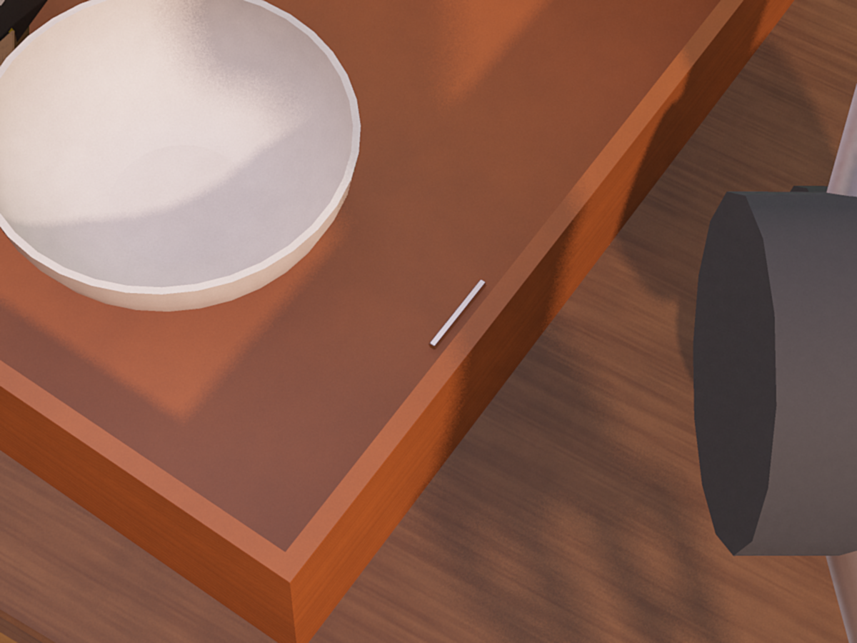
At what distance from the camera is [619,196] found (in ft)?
2.130

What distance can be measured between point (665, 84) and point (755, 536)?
1.119 feet

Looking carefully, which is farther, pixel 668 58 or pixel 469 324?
pixel 668 58

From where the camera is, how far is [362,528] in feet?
1.867

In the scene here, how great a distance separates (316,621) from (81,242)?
193 mm

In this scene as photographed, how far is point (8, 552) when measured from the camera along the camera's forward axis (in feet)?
1.980

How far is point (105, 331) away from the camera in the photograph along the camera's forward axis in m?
0.650

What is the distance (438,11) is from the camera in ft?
2.437

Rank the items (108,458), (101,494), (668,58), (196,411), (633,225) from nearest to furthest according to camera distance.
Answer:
(108,458) < (101,494) < (196,411) < (633,225) < (668,58)

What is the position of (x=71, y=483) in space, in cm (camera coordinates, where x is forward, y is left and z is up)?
(59.7, 13.4, -6.1)

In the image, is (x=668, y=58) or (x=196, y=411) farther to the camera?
(x=668, y=58)

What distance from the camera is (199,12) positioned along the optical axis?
0.681 meters

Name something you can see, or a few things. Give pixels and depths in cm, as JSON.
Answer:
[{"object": "bowl", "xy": [173, 148], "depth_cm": 69.3}]

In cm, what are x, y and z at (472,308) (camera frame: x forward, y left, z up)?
(66.2, -1.8, 0.5)

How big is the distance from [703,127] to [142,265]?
257 millimetres

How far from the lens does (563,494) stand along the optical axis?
0.624m

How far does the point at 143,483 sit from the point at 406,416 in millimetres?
93

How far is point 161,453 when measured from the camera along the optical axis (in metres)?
0.623
